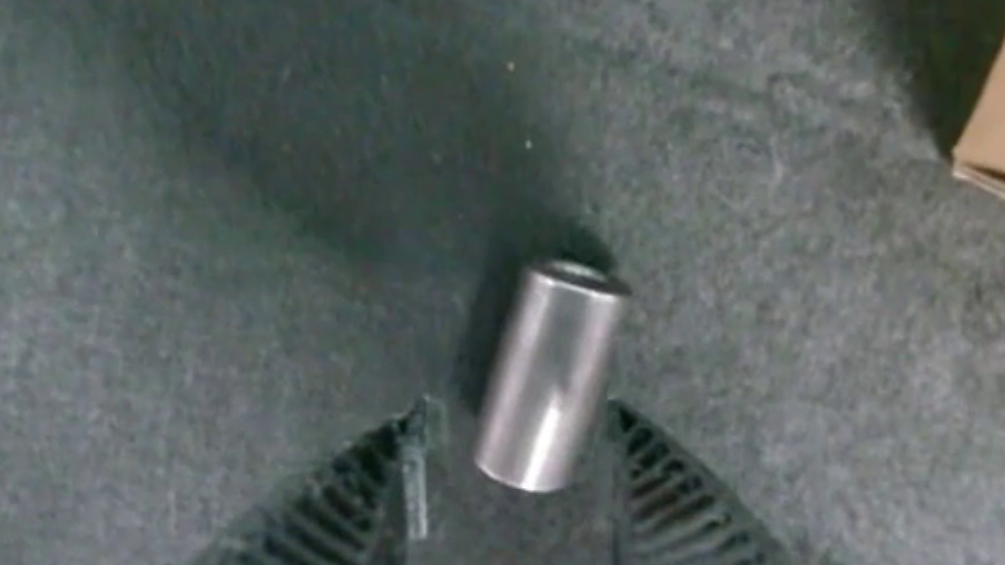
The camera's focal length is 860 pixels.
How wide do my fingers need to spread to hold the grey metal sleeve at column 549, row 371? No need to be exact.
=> 18 mm.
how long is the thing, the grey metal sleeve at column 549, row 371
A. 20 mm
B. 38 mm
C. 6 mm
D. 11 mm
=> B
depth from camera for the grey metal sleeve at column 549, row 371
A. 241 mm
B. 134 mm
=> B
